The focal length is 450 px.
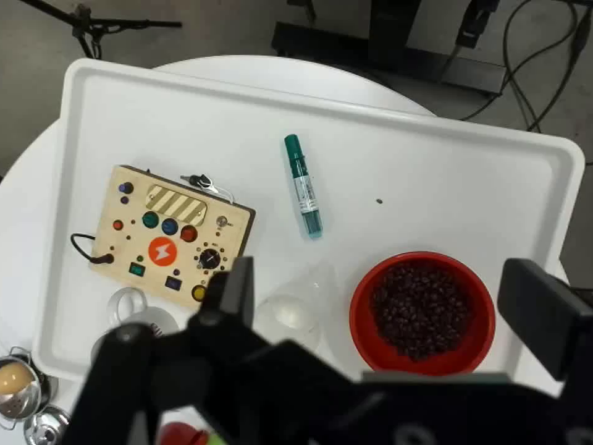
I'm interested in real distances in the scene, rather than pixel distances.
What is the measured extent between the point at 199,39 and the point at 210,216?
0.934 metres

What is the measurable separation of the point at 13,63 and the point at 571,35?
1643mm

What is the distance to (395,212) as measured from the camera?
56.8 cm

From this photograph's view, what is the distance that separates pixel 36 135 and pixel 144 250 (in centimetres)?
114.5

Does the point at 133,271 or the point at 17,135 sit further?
the point at 17,135

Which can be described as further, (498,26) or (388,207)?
(498,26)

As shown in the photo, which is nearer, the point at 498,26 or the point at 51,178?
the point at 51,178

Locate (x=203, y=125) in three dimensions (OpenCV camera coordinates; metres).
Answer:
(-0.123, -0.127, 0.595)

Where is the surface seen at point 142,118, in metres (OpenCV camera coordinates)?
(-0.208, -0.140, 0.608)

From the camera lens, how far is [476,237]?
1.822 ft

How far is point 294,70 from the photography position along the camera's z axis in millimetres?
571

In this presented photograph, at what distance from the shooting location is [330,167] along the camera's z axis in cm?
57.4

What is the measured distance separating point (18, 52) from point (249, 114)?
1.270 metres

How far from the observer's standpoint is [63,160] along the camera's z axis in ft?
2.012

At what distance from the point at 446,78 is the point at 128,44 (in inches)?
36.44

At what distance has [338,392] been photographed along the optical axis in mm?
84

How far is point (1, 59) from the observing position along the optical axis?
1463 mm

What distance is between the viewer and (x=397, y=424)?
74 mm

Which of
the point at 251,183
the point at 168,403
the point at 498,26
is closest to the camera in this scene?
the point at 168,403

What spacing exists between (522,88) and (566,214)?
0.802 m

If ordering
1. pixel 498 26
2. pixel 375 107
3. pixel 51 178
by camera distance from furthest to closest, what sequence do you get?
pixel 498 26 > pixel 51 178 > pixel 375 107

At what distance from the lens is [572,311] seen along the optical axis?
0.417 feet

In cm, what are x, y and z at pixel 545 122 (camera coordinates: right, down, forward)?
(65.1, -26.3, 119.7)
